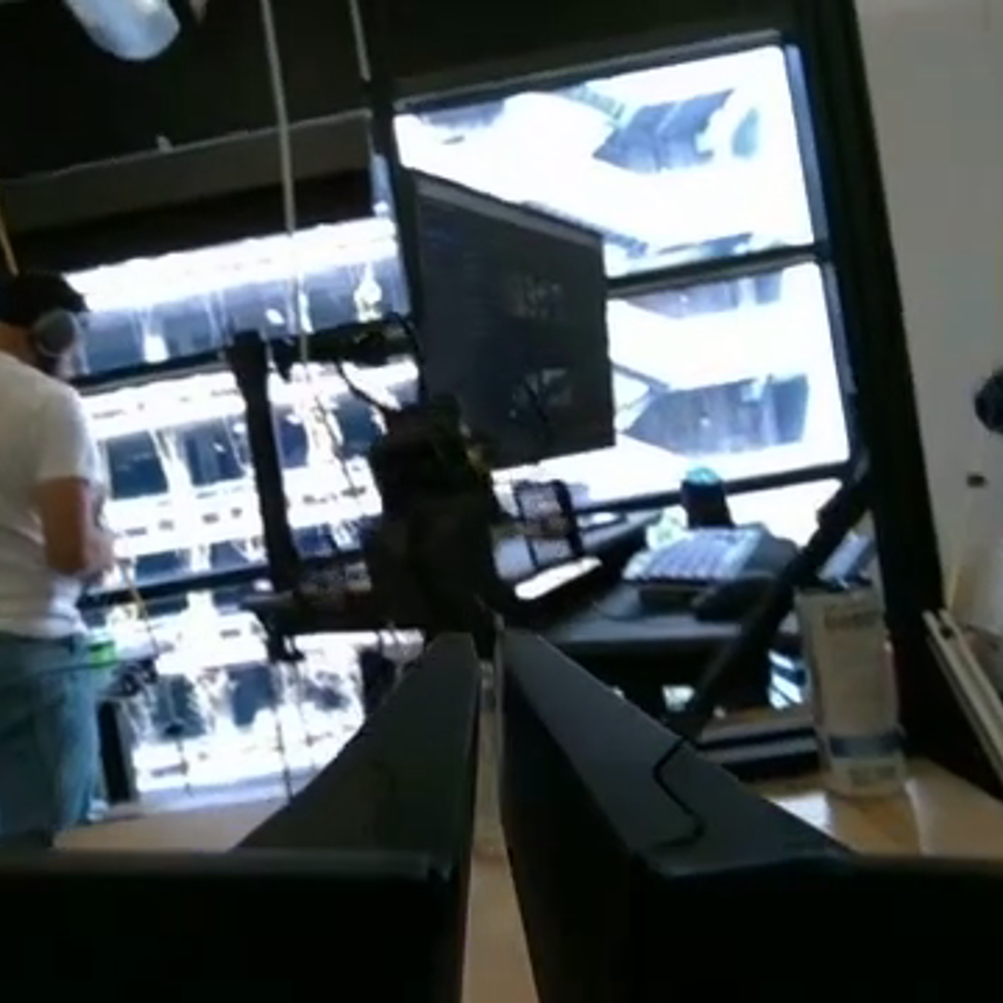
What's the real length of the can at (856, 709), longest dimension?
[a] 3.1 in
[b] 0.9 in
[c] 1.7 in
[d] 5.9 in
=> d
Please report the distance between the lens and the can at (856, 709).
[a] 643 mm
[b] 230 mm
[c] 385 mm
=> a
